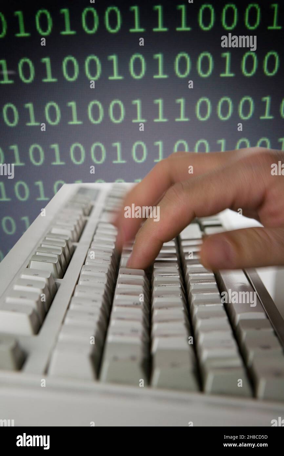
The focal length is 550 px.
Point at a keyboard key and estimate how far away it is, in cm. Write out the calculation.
Location: (28, 301)
Opposite edges: (9, 293), (45, 309)
Apparent size = sqrt((45 - 9)^2 + (309 - 293)^2) = 39 px
True size: about 1.8 cm
Depth = focal length * true size / apparent size = 550 * 1.8 / 39 = 25.4 cm
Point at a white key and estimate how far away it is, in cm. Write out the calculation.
Location: (226, 381)
Opposite edges: (204, 378), (250, 385)
Apparent size = sqrt((250 - 204)^2 + (385 - 378)^2) = 47 px
True size: about 1.9 cm
Depth = focal length * true size / apparent size = 550 * 1.9 / 47 = 22.2 cm
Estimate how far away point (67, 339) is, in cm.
23.2
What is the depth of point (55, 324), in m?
0.25
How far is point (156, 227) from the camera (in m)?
0.30
